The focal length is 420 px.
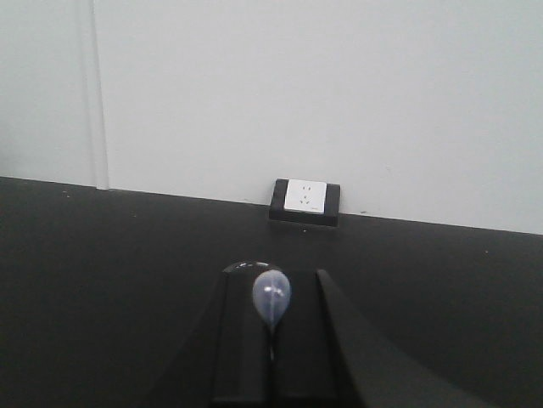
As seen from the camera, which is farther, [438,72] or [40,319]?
[438,72]

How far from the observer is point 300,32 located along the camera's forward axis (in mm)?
858

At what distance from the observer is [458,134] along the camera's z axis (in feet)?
2.840

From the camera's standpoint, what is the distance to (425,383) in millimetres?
70

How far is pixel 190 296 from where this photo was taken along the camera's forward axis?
0.604 meters

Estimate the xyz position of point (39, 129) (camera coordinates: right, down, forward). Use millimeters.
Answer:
(-562, -149, 1022)

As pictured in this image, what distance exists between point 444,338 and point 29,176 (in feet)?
3.316

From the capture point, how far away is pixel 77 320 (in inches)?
21.24

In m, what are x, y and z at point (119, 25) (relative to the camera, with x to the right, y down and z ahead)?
(-0.331, -0.360, 0.917)

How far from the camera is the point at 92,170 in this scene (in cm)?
103.2

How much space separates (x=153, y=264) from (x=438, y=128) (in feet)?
2.034

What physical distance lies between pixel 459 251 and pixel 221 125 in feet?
1.820

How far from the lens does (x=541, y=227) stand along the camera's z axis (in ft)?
2.927

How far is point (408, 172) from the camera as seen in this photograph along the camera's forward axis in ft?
2.971

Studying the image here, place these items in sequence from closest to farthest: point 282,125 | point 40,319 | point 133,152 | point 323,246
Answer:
point 40,319 → point 323,246 → point 282,125 → point 133,152

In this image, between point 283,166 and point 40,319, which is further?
point 283,166

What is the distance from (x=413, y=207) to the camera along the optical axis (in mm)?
927

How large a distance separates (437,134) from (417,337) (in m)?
0.478

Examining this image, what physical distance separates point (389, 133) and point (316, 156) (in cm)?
16.2

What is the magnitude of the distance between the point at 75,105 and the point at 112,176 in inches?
7.22

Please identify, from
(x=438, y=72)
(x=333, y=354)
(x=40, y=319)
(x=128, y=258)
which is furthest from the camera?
(x=438, y=72)

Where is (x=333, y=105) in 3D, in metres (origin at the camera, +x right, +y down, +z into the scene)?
(0.132, -0.181, 0.890)
